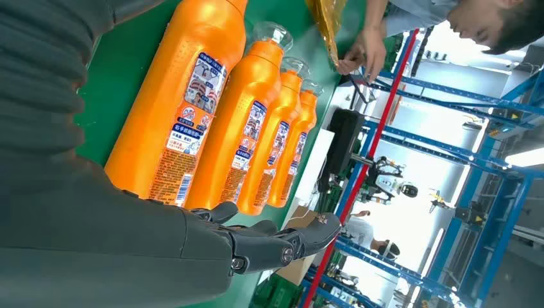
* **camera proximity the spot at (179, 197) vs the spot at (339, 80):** The spot at (179, 197)
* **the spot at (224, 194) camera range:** 0.38 metres
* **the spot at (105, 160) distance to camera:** 0.27 metres
